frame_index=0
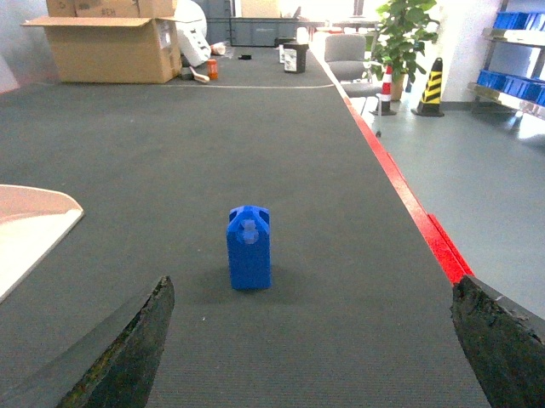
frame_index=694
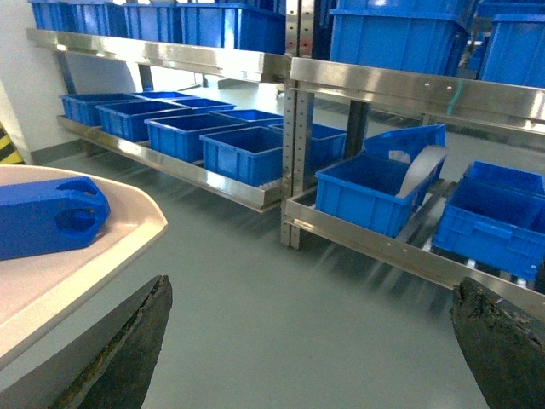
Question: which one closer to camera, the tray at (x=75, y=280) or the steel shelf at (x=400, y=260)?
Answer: tray

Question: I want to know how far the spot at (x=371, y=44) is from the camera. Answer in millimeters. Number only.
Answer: 1008

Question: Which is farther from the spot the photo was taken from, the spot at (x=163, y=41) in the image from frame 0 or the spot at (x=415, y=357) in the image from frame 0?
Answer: spot at (x=163, y=41) in the image from frame 0

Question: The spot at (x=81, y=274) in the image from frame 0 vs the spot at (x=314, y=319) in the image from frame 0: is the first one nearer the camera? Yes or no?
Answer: No.

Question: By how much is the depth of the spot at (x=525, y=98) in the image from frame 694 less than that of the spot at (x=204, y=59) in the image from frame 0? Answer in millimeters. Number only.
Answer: 1073

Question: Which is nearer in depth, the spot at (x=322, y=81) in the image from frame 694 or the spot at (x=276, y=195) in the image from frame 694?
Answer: spot at (x=322, y=81) in the image from frame 694

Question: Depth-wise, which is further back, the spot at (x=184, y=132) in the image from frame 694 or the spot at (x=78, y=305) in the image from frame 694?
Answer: spot at (x=184, y=132) in the image from frame 694

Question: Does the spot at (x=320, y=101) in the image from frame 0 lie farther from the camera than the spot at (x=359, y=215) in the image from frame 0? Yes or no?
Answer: Yes.

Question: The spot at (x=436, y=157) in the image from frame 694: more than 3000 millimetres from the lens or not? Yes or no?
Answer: No.

